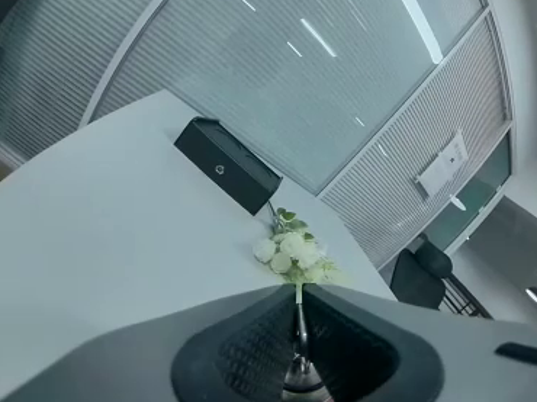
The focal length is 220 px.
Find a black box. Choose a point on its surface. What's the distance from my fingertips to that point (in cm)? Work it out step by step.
Where the fingertips would meet: pixel (311, 279), depth ≈ 11.0 cm
Black box: pixel (203, 141), depth ≈ 43.9 cm
Forward = object depth - fingertip depth = 43.9 - 11.0 = 32.9 cm
Right of the fingertips ≈ -20.4 cm
Down from the fingertips ≈ -13.2 cm
Distance = sqrt(forward^2 + right^2 + down^2) = sqrt(32.9^2 + (-20.4)^2 + (-13.2)^2) = 40.9 cm
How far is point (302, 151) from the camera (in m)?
1.03
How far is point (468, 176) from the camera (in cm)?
160.2
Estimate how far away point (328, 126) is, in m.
1.01
